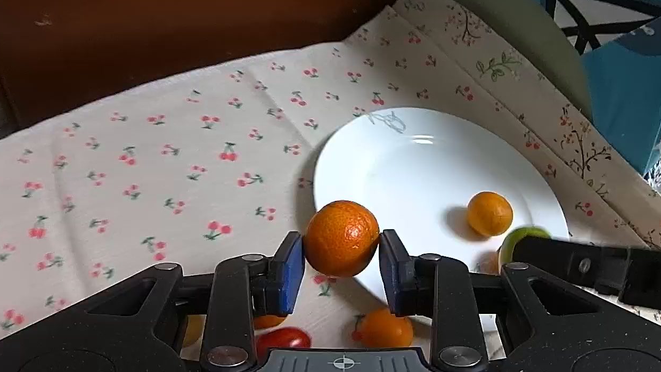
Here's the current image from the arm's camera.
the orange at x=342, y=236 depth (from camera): 14cm
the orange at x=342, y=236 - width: 3cm
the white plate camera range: 32cm
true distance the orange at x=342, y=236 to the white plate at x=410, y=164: 19cm
